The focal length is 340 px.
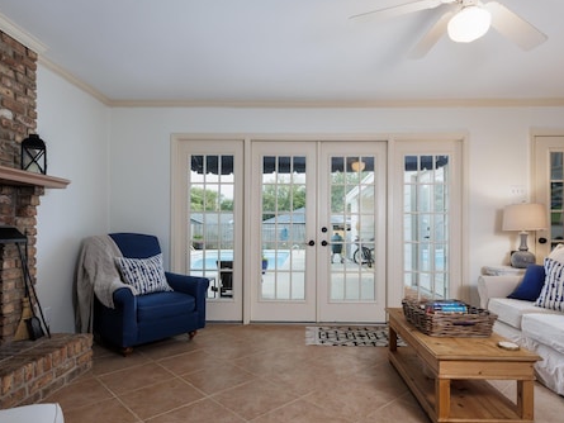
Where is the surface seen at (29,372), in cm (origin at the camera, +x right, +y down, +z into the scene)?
(-144, 93, 194)

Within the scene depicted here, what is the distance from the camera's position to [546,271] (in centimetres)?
256

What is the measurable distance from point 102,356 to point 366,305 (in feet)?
8.40

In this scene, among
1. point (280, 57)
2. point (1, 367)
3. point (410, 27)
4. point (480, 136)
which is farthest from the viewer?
point (480, 136)

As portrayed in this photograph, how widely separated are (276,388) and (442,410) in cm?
102

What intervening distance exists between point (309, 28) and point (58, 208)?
2.53 m

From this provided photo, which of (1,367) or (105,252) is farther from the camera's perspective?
(105,252)

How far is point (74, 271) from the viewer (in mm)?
3165

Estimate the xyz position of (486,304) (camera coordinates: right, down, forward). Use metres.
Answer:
(1.82, 0.83, 2.88)

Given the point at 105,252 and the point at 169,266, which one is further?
the point at 169,266

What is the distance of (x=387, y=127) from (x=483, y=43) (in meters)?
1.24

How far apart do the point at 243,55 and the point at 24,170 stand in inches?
71.9

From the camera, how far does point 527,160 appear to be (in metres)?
3.53

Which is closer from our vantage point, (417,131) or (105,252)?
(105,252)

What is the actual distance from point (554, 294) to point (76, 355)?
11.3ft

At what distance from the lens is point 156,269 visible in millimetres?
3232

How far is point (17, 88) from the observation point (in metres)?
2.59

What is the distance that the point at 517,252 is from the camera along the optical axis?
10.6 ft

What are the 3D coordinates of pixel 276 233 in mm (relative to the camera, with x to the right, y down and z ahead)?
(-50, 256, 3756)

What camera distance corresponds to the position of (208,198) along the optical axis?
12.6ft

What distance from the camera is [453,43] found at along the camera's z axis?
2.56 meters

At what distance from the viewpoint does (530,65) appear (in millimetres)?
2841

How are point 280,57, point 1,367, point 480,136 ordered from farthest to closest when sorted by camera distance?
point 480,136 → point 280,57 → point 1,367
